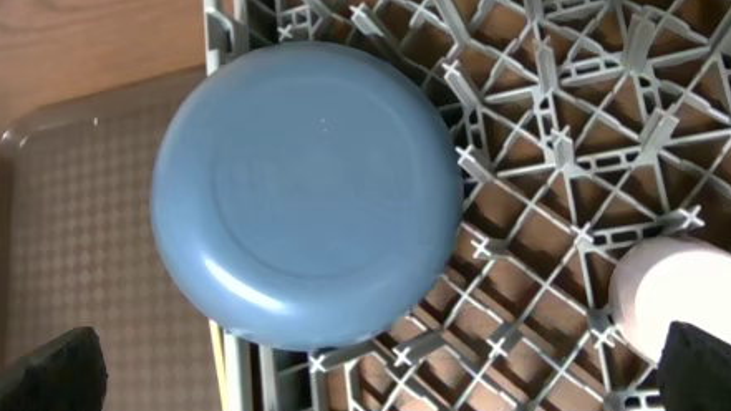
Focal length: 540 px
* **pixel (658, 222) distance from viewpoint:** 32.6 cm
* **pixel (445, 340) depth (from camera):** 37.5 cm
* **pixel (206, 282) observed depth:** 30.4 cm
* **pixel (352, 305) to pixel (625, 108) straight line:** 22.3 cm
